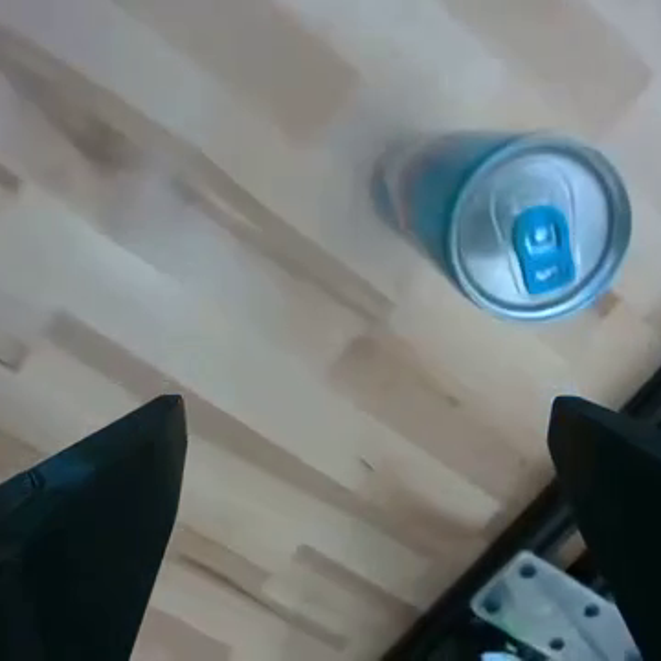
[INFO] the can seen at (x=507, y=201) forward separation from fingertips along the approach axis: 2.8 inches.
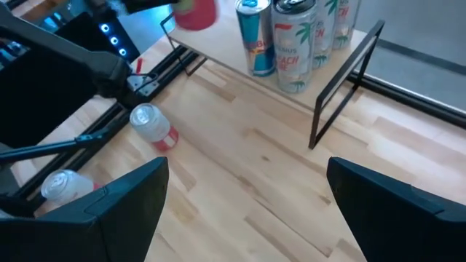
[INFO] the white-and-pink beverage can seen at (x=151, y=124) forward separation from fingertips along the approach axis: 14.4 inches.
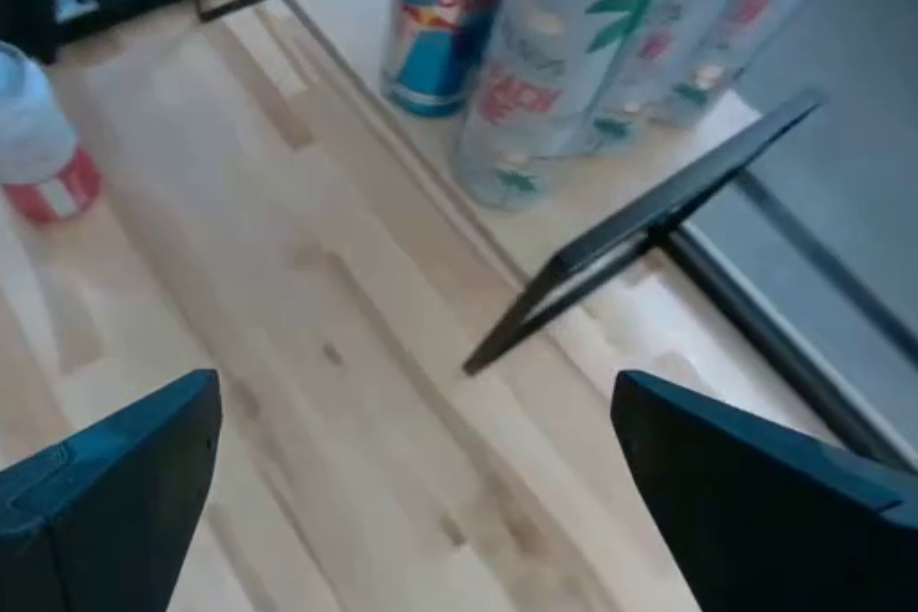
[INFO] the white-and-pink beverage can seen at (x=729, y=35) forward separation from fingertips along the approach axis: 8.4 inches.
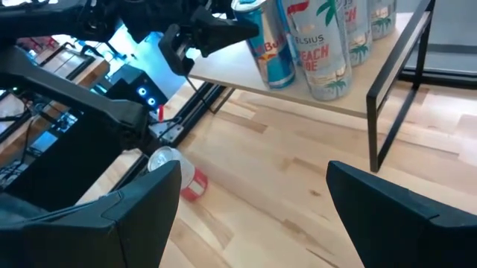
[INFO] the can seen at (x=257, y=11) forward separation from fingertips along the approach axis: 8.5 inches.
